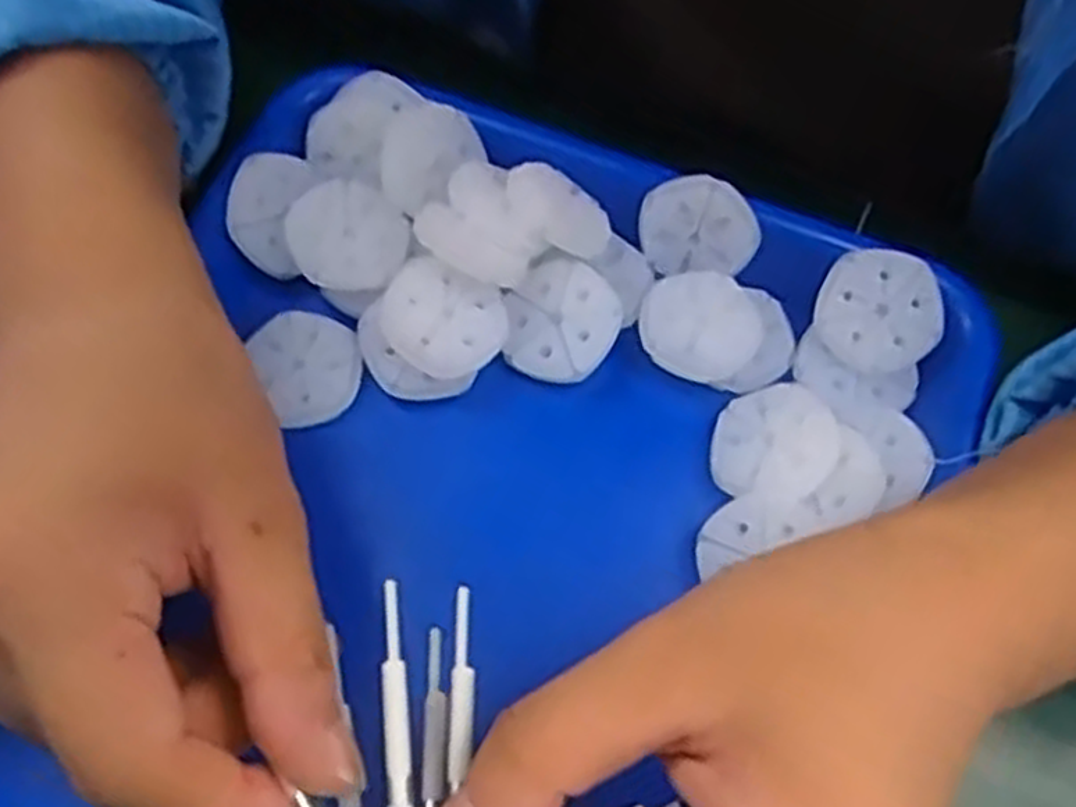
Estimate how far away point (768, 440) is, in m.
0.312
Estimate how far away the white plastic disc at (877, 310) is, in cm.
33.1
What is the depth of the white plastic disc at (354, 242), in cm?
33.6
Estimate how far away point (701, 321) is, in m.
0.331
